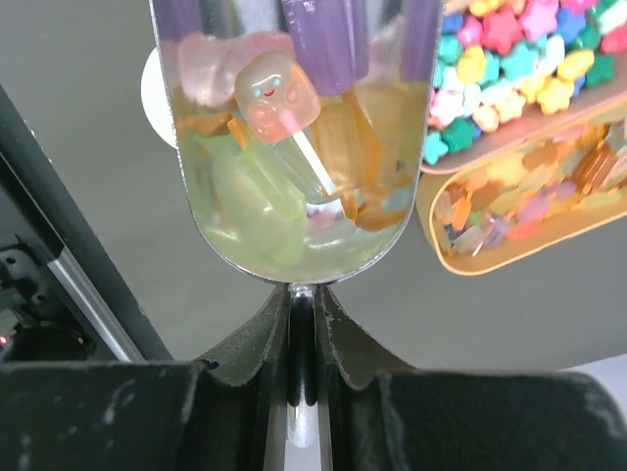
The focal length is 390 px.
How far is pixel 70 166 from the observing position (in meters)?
0.280

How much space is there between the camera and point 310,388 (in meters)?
0.111

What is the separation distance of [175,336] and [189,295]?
54 mm

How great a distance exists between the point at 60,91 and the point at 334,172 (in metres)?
0.248

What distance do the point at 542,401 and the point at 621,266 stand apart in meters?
0.482

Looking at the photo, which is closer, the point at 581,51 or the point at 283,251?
the point at 283,251

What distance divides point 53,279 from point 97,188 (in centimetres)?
9.7

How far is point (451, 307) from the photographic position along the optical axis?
40.3cm

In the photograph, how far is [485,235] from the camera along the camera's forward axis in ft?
1.081

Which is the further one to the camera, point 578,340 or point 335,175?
point 578,340

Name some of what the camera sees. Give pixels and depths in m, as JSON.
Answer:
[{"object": "scoop", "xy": [303, 266], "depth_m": 0.109}]

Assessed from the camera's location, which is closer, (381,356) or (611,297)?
(381,356)

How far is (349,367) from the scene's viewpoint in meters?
0.073

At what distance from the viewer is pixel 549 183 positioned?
0.318 meters

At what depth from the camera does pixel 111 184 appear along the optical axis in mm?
292

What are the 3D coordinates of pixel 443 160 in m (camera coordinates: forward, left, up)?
(0.276, -0.094, 0.057)

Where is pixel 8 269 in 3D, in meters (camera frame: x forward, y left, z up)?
(0.310, 0.250, -0.025)

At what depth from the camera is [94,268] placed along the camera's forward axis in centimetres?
33.9
